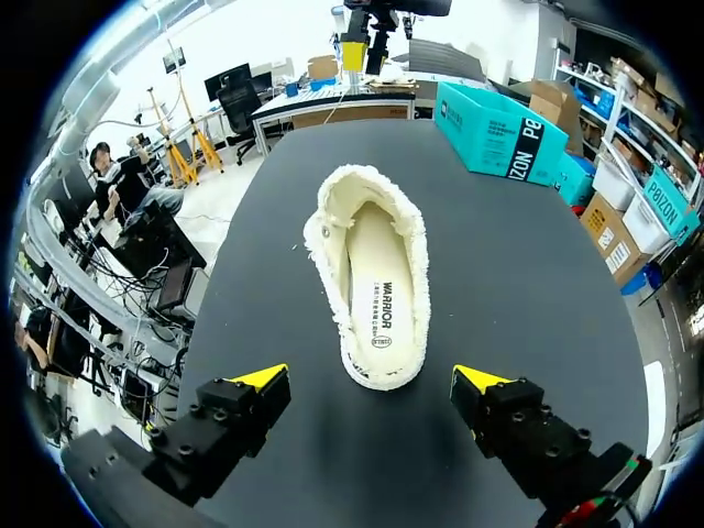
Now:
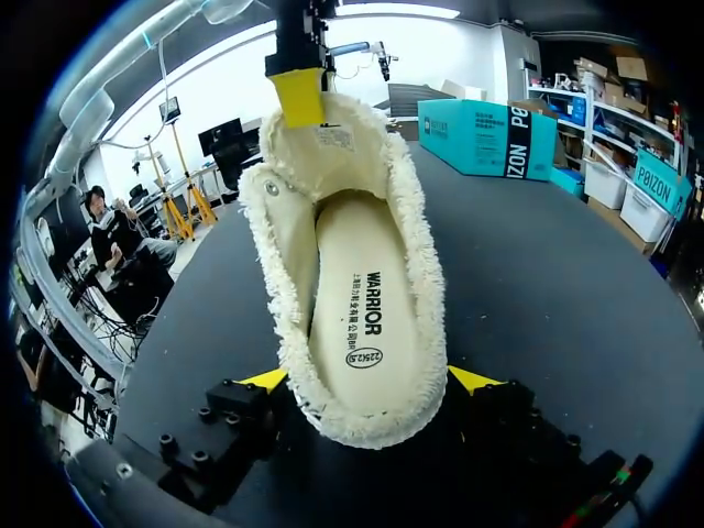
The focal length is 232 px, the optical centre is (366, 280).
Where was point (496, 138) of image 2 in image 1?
[505, 144]
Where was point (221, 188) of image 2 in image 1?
[227, 131]
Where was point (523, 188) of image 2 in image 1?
[521, 193]
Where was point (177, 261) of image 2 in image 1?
[183, 207]
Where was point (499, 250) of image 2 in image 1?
[477, 260]
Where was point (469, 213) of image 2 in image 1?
[463, 220]
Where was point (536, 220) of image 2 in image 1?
[518, 232]
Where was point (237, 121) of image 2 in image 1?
[246, 66]
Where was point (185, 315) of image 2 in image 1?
[238, 291]
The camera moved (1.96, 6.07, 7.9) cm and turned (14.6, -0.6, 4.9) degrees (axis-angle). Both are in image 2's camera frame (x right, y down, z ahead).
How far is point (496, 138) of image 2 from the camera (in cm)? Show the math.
Match in image 1: (505, 144)
Lens distortion: too large to triangulate
Depth by eye ≈ 30.5 cm
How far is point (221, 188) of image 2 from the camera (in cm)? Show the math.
Match in image 1: (227, 131)
Lens distortion: too large to triangulate
Depth by eye ≈ 285.0 cm
